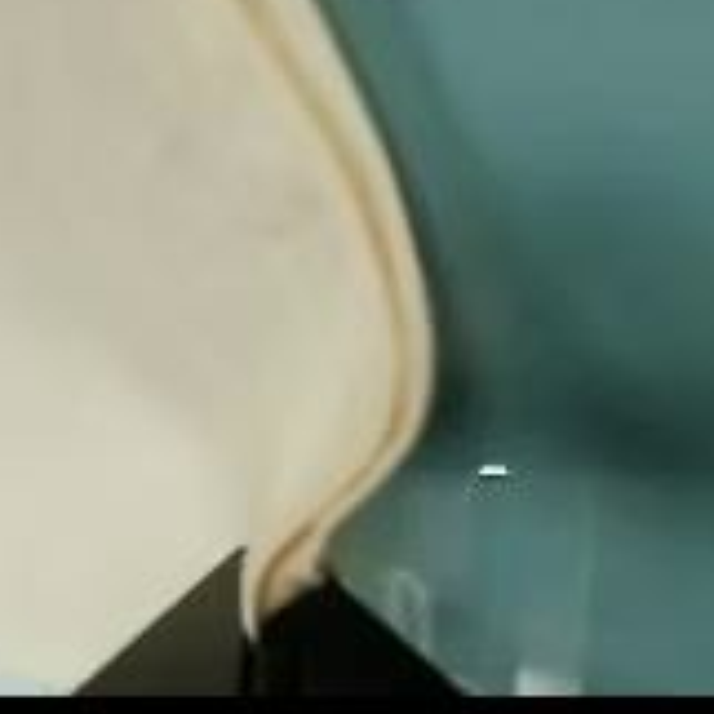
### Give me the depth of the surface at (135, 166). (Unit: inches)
5.8 inches

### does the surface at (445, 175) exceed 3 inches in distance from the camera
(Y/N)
Y

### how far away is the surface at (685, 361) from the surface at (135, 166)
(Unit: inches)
3.2 inches

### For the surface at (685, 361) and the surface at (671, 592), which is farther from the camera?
the surface at (671, 592)

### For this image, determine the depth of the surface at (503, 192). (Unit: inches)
5.1 inches

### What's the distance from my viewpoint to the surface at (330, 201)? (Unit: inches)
5.4 inches

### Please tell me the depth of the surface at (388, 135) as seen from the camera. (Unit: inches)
5.1 inches

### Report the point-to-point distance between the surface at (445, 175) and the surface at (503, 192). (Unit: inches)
0.3 inches

